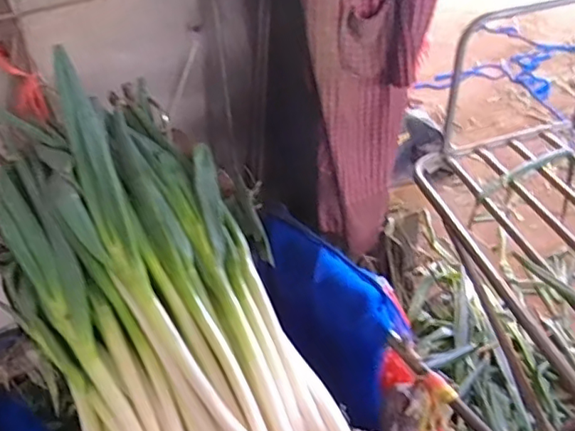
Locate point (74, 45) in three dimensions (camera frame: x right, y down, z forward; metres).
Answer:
(-0.596, -0.473, 1.564)

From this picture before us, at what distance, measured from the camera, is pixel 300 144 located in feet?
6.797

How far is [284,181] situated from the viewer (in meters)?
2.114

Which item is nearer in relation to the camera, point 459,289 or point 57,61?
point 57,61

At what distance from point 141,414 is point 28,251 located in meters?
0.312

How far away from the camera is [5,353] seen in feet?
3.377

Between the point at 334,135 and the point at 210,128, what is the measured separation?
0.572 meters

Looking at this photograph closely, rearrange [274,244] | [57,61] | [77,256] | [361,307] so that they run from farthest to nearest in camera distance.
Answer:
[274,244] > [361,307] > [57,61] > [77,256]

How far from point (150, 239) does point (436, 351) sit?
4.391 ft

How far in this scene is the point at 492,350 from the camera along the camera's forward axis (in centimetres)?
182.0

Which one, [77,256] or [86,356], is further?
[77,256]

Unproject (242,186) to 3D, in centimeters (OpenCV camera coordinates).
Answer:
(-12.5, -7.7, 151.7)

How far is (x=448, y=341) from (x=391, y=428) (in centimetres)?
92.5

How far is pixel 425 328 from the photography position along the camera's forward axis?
1.867 meters

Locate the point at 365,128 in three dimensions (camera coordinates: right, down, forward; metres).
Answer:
(0.211, -0.233, 1.510)

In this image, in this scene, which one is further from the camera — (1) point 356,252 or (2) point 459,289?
(2) point 459,289

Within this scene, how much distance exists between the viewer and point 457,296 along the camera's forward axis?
203.8 cm

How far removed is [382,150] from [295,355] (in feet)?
3.105

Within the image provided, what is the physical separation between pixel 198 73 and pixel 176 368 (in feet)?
4.235

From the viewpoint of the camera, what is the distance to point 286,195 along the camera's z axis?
215.6 cm

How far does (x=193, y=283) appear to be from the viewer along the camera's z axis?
0.770 m

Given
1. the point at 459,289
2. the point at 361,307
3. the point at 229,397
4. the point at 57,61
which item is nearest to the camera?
the point at 229,397

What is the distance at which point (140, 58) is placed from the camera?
5.562ft
